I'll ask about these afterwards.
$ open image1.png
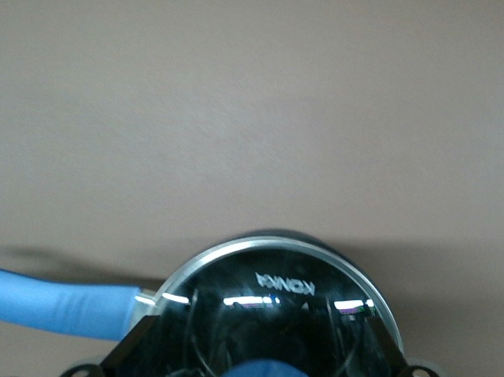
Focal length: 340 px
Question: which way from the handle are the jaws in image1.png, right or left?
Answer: Right

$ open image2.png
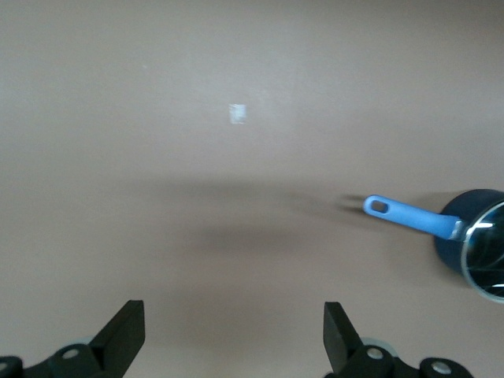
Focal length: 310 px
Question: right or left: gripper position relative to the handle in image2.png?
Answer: Left

